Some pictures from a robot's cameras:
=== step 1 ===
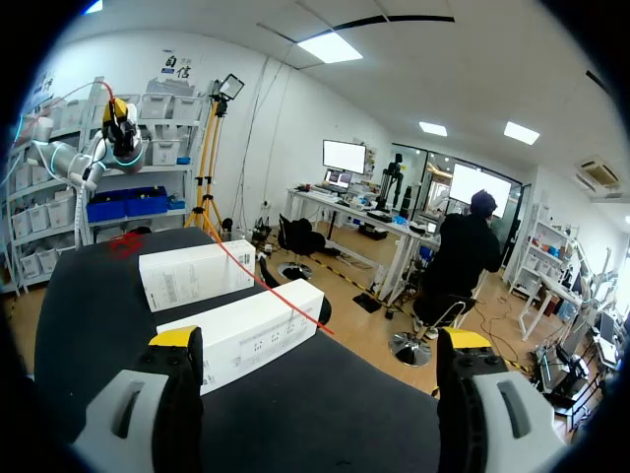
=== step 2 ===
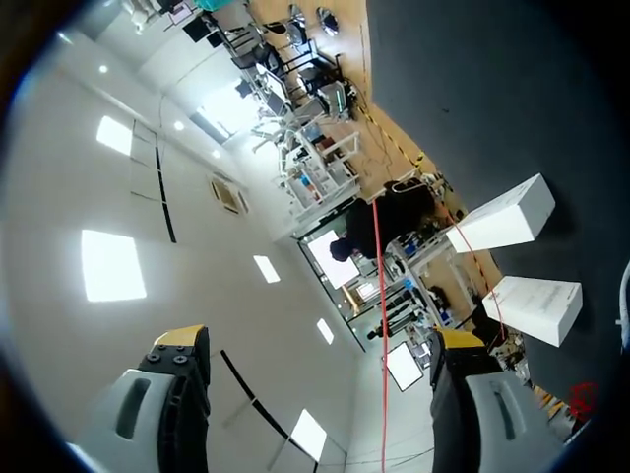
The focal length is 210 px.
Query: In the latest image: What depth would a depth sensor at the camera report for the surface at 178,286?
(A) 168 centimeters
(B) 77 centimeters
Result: A
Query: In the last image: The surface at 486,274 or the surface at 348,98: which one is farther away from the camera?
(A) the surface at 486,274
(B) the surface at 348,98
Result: B
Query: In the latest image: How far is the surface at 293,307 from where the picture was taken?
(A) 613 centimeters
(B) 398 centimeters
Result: B
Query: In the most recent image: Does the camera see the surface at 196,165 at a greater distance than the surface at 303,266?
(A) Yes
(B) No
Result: B
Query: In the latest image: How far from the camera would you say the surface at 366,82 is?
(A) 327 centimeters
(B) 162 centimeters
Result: B
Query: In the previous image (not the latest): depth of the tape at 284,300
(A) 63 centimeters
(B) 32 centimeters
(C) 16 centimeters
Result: B
